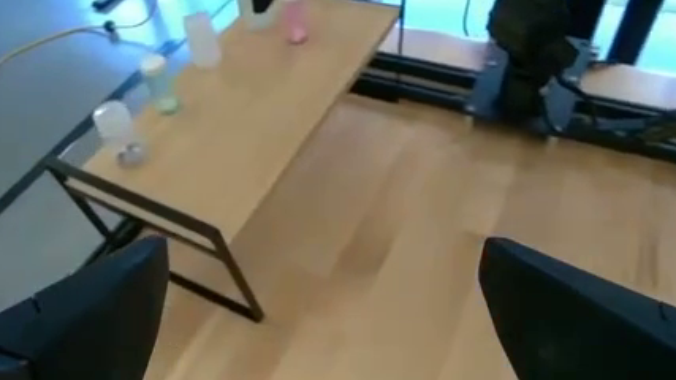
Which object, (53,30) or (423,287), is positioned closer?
(423,287)

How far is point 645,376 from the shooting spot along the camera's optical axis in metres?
0.069

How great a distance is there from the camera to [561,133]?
2.222 feet

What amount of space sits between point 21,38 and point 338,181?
2.719 m

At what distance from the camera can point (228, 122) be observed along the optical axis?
526 millimetres

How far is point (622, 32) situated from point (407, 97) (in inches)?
46.16

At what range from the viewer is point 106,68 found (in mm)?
2359

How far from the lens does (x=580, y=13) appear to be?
107.4 centimetres

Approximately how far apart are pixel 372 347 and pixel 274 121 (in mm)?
247

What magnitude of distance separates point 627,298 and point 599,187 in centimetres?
61.4

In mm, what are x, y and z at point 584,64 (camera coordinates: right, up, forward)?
(334, 173, 738)

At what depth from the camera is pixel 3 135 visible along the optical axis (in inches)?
81.63

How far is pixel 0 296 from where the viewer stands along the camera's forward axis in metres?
1.543

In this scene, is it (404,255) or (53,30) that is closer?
(404,255)

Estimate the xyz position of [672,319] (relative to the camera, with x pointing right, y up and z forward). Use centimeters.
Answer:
(4.5, -1.7, 7.5)

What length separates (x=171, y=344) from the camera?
0.522m

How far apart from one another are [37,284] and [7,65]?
1.467 m

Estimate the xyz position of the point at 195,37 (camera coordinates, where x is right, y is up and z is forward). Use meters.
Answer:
(-0.162, 0.172, 0.559)

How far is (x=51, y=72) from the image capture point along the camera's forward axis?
2.374m

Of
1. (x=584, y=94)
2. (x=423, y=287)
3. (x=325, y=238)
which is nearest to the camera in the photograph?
(x=423, y=287)

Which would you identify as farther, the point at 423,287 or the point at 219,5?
the point at 219,5

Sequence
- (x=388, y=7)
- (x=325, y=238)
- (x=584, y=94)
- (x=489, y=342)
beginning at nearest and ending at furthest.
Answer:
(x=489, y=342) → (x=325, y=238) → (x=388, y=7) → (x=584, y=94)

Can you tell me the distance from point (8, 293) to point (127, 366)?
1815mm
